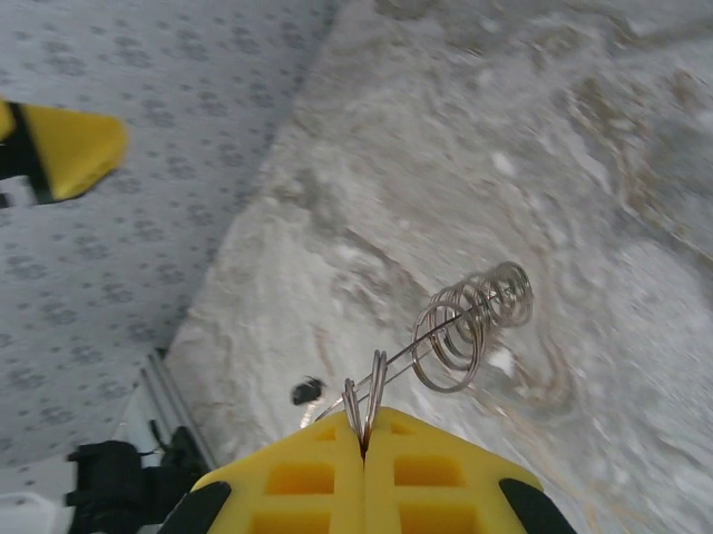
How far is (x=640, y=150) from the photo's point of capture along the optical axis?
316mm

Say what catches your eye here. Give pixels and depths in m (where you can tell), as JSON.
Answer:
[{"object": "keyring", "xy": [374, 384]}, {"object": "key", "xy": [308, 392], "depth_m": 0.466}]

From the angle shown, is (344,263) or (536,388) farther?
(344,263)

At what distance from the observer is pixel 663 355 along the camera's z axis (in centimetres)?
26.7

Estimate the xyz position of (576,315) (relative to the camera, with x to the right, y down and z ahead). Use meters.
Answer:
(0.156, 0.034, 0.309)

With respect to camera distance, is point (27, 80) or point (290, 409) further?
point (27, 80)

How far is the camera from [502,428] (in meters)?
0.319

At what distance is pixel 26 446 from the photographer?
71.0 cm

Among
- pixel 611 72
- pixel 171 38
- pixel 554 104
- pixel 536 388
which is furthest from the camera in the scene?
pixel 171 38

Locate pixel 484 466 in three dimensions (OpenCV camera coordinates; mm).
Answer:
(19, 31, 67)

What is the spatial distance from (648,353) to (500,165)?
20.1 cm

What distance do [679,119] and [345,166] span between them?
353 mm

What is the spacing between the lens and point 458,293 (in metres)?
0.369

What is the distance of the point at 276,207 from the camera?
2.111ft

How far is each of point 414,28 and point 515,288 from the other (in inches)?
15.41

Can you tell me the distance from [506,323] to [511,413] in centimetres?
6.8

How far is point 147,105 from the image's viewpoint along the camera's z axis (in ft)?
2.139

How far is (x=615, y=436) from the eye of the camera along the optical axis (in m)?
0.270
